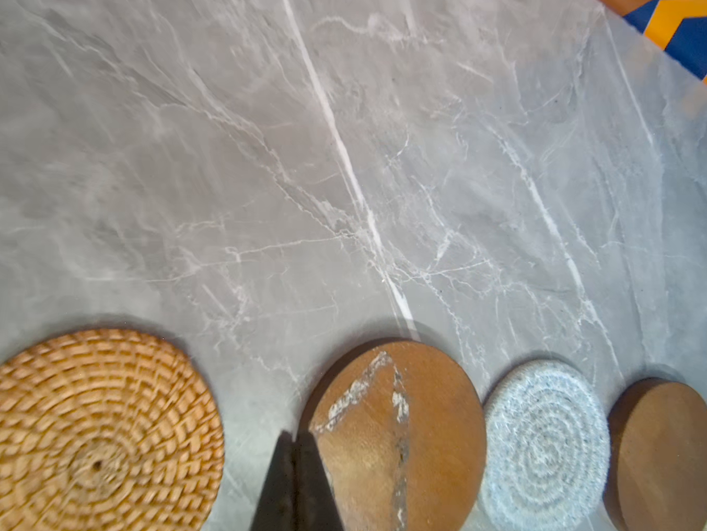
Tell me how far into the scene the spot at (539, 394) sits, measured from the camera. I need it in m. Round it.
around 0.24 m
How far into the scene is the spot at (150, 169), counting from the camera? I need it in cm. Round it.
around 15 cm
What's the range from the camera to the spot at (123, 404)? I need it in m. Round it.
around 0.14 m
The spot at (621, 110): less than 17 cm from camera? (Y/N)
N
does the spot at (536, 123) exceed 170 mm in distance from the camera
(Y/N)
Y
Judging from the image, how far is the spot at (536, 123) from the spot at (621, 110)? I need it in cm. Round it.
around 8 cm
